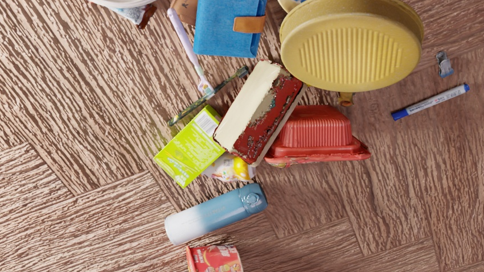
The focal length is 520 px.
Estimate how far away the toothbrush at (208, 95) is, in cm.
93.7
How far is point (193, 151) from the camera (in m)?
0.964
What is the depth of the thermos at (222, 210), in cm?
108.5
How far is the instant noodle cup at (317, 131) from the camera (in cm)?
92.8
